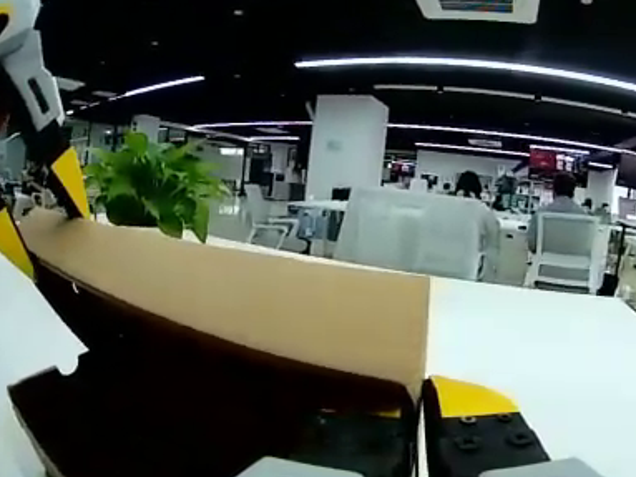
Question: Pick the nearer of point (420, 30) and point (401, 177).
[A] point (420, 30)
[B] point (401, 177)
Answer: A

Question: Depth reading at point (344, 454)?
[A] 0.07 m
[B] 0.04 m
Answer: A

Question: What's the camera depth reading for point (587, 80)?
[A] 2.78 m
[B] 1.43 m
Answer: A

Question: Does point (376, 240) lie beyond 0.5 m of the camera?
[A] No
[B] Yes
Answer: B

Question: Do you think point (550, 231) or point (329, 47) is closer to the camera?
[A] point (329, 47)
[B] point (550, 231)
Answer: B

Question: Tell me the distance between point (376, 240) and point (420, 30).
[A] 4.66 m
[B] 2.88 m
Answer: B

